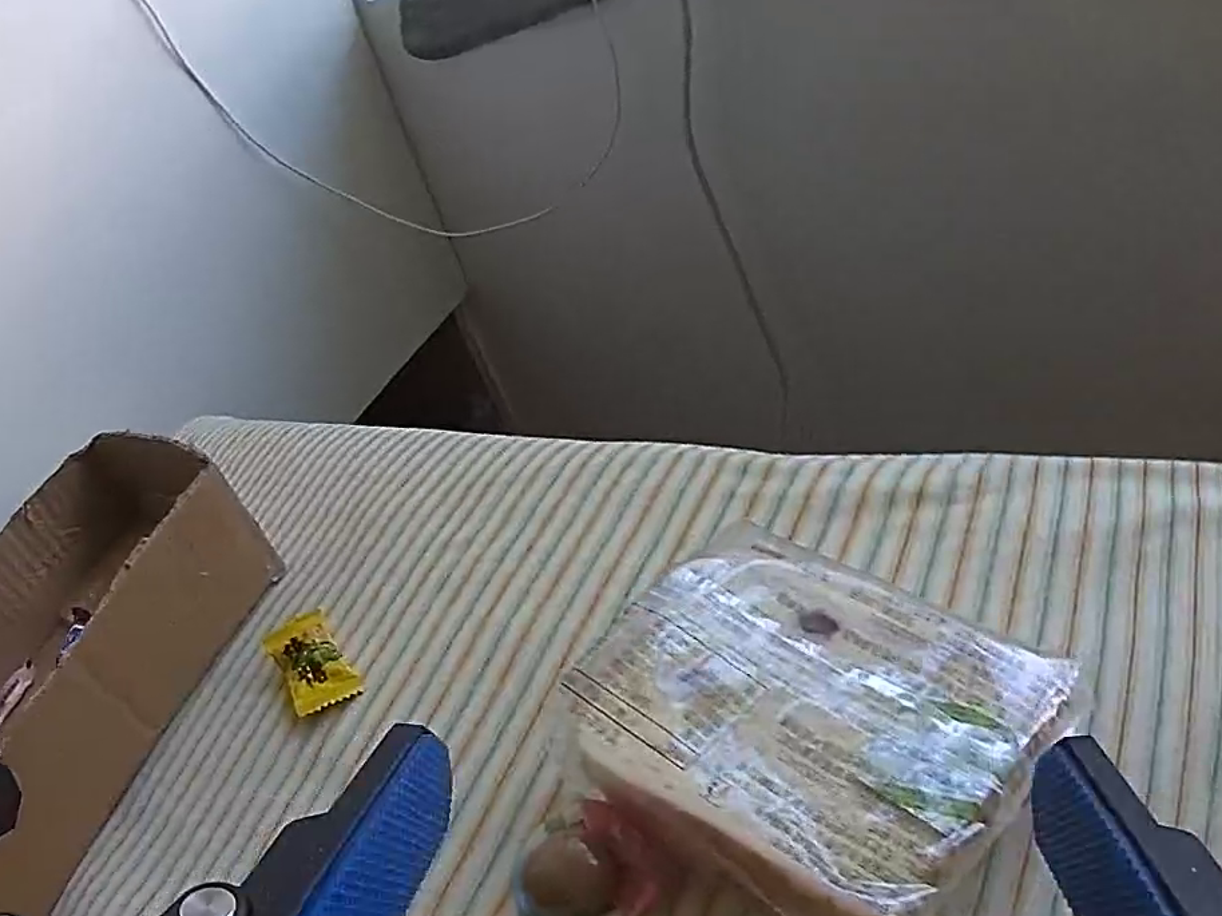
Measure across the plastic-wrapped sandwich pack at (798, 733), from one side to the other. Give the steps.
True size ~ 8.3 cm
Opposite edges: (700, 854), (910, 597)
Size in the image = sqrt((910 - 700)**2 + (854 - 597)**2) = 332 px
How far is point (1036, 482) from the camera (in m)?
0.269
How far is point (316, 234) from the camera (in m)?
0.592
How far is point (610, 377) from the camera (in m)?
0.788
